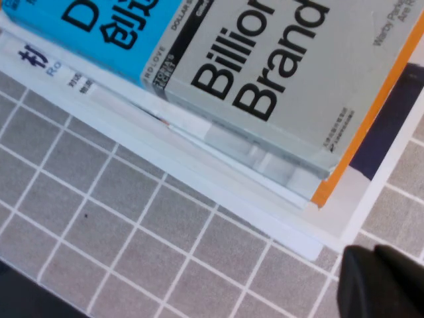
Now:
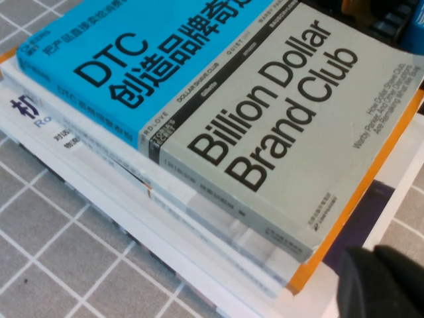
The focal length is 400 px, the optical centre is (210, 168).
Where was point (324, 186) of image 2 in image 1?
[340, 100]
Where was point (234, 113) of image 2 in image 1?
[235, 30]
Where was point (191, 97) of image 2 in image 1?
[186, 20]
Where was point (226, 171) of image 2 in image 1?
[234, 103]
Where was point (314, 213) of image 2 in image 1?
[329, 133]
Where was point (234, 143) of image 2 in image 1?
[239, 68]
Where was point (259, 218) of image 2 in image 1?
[274, 147]
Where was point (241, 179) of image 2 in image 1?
[250, 109]
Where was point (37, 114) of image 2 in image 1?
[46, 61]
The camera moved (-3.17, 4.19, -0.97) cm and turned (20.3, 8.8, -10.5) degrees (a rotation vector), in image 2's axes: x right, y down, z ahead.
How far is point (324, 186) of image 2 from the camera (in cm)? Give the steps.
In image 1: (340, 100)
Lens distortion: small
With the camera's turn undone = (340, 100) rotated by (-20.3, -8.8, 10.5) degrees = (273, 261)
Parallax in y = 261 - 186 = 75 px
Pixels from centre = 261 - 168 = 93 px
Depth = (focal length × move down - pixels from centre × move ahead) / parallax = (400 × 4.19 - 93 × (-0.97)) / 75 = (1676 - (-90.21)) / 75 = 1766.21 / 75 = 23.5 cm
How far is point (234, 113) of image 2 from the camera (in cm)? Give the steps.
In image 1: (235, 30)
Lens distortion: small
With the camera's turn undone = (235, 30) rotated by (-20.3, -8.8, 10.5) degrees = (184, 177)
Parallax in y = 177 - 113 = 64 px
Pixels from centre = 177 - 168 = 9 px
Depth = (focal length × move down - pixels from centre × move ahead) / parallax = (400 × 4.19 - 9 × (-0.97)) / 64 = (1676 - (-8.73)) / 64 = 1684.73 / 64 = 26.3 cm
